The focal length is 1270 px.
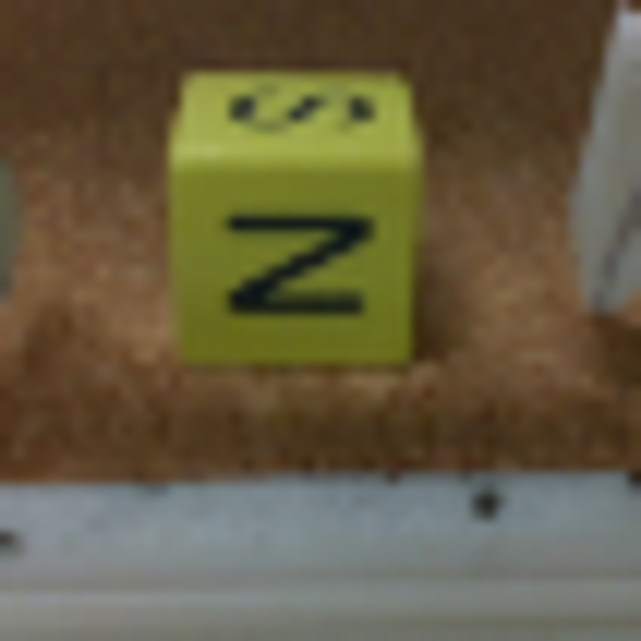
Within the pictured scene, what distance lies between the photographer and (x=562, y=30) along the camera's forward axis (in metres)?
0.34

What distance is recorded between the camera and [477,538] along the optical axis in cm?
16.4

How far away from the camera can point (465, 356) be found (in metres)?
0.18

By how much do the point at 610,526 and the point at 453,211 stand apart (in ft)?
0.26

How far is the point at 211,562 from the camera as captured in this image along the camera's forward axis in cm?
16.0

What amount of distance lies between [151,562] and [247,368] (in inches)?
1.27

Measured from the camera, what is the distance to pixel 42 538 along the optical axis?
162 mm

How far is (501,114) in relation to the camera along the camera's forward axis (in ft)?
0.91

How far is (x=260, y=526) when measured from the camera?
0.16 meters

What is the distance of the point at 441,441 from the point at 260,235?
0.119 ft

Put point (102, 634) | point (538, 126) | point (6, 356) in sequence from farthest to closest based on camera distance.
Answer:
point (538, 126), point (6, 356), point (102, 634)

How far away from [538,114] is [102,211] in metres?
0.10

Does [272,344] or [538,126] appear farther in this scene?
[538,126]

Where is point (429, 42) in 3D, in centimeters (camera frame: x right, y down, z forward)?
(2.8, -7.3, 32.7)

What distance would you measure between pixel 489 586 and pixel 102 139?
0.457 feet

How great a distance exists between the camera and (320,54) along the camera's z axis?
31.8 cm

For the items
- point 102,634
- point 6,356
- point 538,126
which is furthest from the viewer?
point 538,126

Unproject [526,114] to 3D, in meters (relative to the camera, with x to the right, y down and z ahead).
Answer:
(0.045, -0.045, 0.276)

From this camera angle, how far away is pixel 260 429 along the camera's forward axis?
16.8 centimetres

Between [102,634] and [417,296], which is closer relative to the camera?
[102,634]

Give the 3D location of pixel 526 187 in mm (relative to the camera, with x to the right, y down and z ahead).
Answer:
(39, -25, 239)

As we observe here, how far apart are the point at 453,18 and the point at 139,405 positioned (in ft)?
0.69
